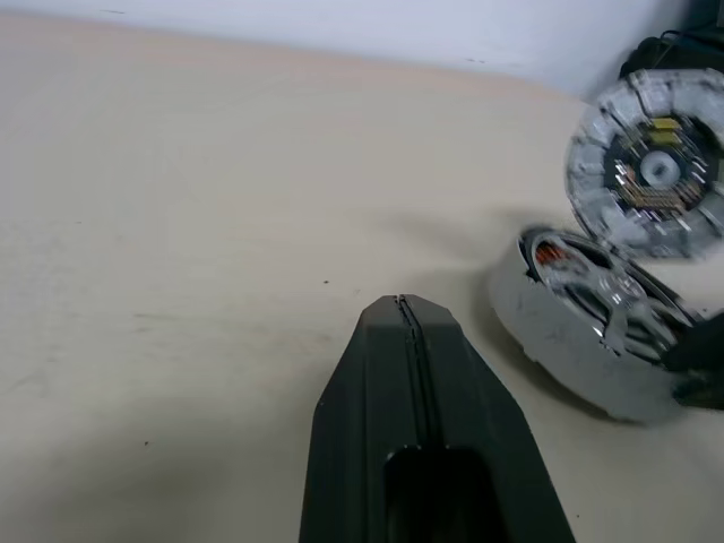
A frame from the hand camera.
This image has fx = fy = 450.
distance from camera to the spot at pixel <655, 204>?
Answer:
18.4 centimetres.
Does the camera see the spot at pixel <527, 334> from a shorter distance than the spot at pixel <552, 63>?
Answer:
Yes.
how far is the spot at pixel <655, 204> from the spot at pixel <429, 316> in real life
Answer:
15.5 centimetres.
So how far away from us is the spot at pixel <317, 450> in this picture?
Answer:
6.1 centimetres.
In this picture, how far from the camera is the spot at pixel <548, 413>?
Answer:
15.0 centimetres.
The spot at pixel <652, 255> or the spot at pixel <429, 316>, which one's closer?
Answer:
The spot at pixel <429, 316>.
